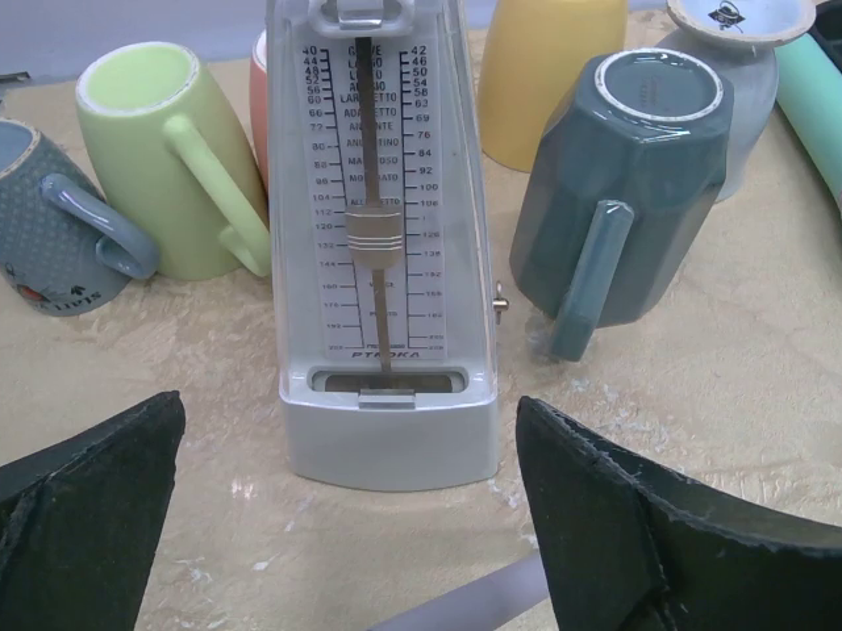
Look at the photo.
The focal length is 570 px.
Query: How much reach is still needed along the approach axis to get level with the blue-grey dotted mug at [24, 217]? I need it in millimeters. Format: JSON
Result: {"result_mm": 129}
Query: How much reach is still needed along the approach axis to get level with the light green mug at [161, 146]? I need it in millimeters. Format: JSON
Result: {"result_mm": 145}
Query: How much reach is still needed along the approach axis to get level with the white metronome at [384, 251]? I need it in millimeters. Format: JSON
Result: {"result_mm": 39}
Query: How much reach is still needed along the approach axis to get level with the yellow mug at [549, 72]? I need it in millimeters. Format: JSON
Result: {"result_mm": 215}
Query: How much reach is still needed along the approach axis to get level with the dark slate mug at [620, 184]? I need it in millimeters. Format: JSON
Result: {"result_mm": 104}
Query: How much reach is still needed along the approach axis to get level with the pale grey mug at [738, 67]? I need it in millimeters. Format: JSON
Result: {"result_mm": 190}
